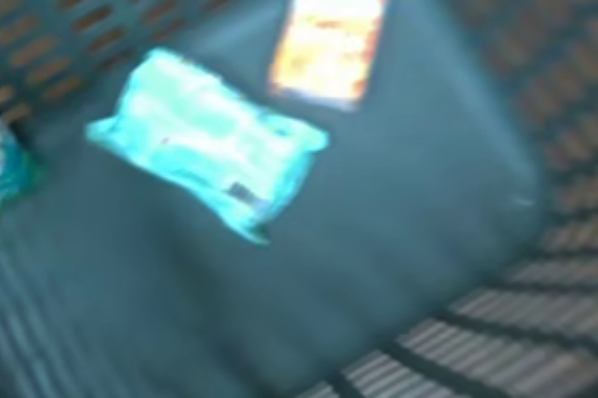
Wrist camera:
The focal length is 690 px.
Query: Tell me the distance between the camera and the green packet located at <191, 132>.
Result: 0.410 metres
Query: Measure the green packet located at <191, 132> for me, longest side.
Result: 0.122 metres
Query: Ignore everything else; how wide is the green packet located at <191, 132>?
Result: 0.065 metres
